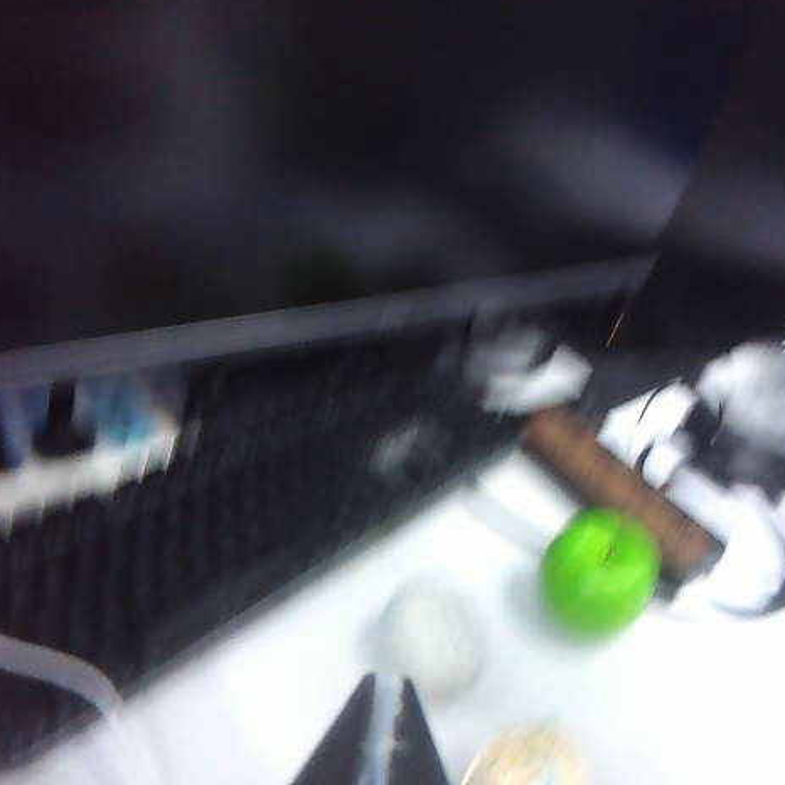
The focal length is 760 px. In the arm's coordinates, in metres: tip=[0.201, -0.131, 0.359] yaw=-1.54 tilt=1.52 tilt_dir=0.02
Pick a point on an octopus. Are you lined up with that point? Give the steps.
Octopus: at (430, 635)
Where the gripper would land if lowered straight down: below the picture
Error right in the picture ≈ 0.045 m
Error up in the picture ≈ 0.258 m
Picture right, in the arm's axes = (cos(yaw), sin(yaw)) = (cos(-1.54), sin(-1.54)) = (0.031, -1.000)
Picture up, in the arm's axes = (-sin(yaw), cos(yaw)) = (1.000, 0.031)
Move = error right · picture right + error up · picture up = 0.045 · (0.031, -1.000) + 0.258 · (1.000, 0.031) = (0.259, -0.037) m
New position = tip + move = (0.201, -0.131) + (0.259, -0.037) = (0.460, -0.168) m
Length of the move = √(0.259² + (-0.037)²) = 0.262 m
Lined up (within 0.02 m)? 0.262 ≥ 0.02, so no
